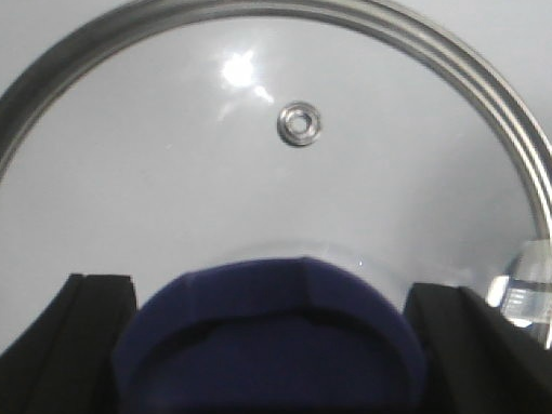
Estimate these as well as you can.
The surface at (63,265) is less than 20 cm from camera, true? No.
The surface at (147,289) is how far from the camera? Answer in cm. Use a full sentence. The estimated depth of the surface at (147,289) from the camera is 29.1 cm.
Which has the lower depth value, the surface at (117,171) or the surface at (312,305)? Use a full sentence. Between the surface at (312,305) and the surface at (117,171), the nearer to the camera turns out to be the surface at (312,305).
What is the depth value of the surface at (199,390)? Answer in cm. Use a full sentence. The camera's distance to the surface at (199,390) comes out to 8.9 cm.
